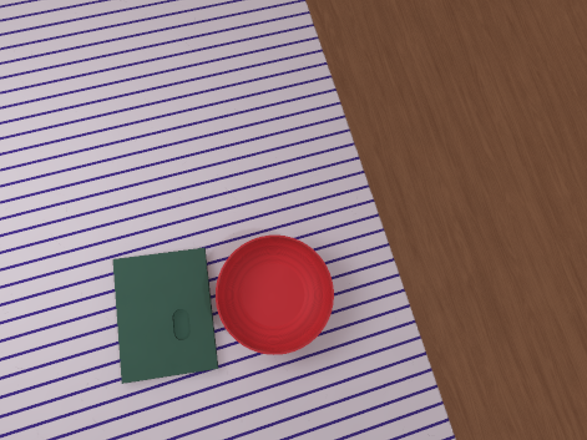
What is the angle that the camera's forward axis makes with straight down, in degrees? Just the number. 14
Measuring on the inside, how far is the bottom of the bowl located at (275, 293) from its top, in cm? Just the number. 3.9
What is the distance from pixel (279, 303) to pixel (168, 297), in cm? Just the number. 14.0
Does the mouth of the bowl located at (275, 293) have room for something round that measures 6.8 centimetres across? Yes
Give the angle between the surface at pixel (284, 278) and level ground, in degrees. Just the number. 0
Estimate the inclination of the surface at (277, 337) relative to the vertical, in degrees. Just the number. 54
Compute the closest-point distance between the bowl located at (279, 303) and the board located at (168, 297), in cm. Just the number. 1.9
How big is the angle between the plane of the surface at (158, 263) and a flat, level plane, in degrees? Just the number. 0
